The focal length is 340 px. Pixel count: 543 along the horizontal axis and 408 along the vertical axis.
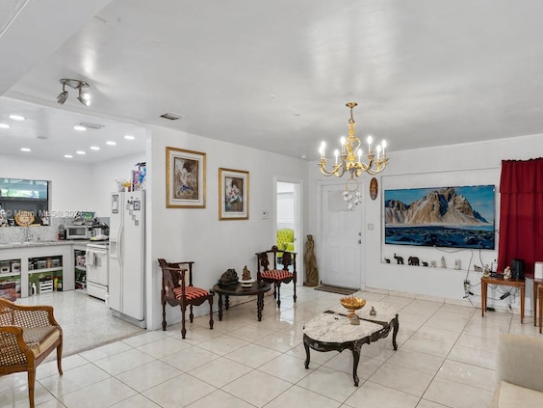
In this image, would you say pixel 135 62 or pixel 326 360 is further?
pixel 326 360

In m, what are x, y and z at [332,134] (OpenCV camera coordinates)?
(0.83, -0.94, 4.64)

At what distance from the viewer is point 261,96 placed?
10.5 feet

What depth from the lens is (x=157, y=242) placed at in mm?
4174

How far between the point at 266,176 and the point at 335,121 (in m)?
2.10

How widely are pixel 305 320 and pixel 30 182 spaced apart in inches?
228

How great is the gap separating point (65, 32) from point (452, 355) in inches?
161

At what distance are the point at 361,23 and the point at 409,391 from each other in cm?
273

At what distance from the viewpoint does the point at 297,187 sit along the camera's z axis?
6.68 m

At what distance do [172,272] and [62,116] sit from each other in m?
2.17

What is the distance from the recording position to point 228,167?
5161 millimetres

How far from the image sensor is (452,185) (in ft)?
17.5

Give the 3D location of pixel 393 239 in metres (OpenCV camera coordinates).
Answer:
(2.11, 0.62, 5.84)

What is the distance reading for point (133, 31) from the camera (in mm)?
2031

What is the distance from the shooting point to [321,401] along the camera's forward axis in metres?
2.54

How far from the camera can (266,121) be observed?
157 inches

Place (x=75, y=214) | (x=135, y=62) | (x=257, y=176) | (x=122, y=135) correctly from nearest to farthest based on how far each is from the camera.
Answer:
(x=135, y=62), (x=122, y=135), (x=257, y=176), (x=75, y=214)

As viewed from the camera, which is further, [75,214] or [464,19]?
[75,214]

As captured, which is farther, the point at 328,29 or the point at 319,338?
the point at 319,338

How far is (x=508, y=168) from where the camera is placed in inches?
189

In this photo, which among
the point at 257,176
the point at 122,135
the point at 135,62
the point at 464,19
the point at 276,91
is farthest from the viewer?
the point at 257,176

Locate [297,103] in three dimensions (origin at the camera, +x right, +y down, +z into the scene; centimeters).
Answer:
(26, -99, 339)

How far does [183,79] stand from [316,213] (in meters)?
4.46
